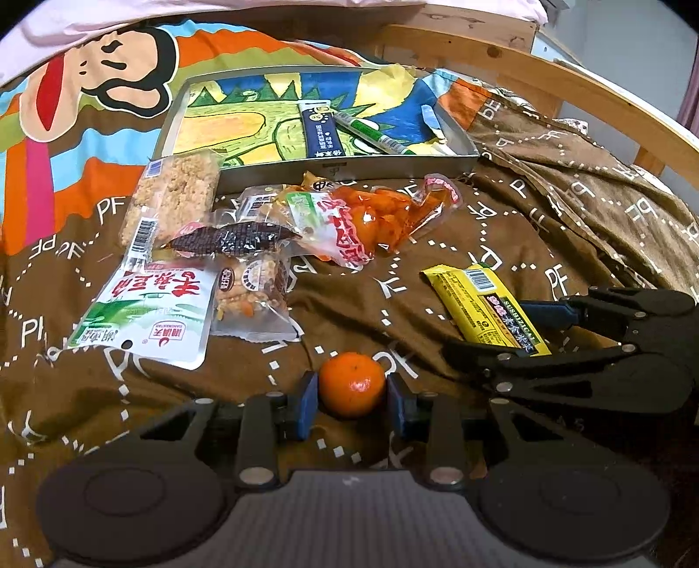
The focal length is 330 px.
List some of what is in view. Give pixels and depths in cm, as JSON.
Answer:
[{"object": "green pen", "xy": [375, 133], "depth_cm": 33.7}, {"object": "blue stick pack", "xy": [320, 131], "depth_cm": 34.0}, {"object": "small orange", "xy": [352, 383], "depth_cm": 14.1}, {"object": "metal tray", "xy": [349, 168], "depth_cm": 29.9}]

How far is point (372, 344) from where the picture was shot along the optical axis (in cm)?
18.3

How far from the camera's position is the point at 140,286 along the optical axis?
179 mm

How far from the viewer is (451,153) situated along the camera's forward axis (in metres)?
0.353

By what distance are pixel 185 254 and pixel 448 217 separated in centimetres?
20.5

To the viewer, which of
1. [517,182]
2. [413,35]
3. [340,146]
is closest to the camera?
[517,182]

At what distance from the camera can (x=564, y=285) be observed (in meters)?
0.225

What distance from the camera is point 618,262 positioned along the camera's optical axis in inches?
8.26

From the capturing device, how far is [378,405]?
0.471ft

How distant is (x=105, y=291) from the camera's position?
180 mm

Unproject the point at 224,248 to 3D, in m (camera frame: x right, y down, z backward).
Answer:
(-0.080, -0.034, -0.189)

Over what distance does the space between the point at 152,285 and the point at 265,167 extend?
15.2 centimetres

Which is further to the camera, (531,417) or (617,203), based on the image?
(617,203)

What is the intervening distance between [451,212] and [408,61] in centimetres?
53.2

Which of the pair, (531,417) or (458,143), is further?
(458,143)

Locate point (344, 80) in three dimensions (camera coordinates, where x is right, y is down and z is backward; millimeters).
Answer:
(-13, -348, -418)

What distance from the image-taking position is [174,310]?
0.558 feet

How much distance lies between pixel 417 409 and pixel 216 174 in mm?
241
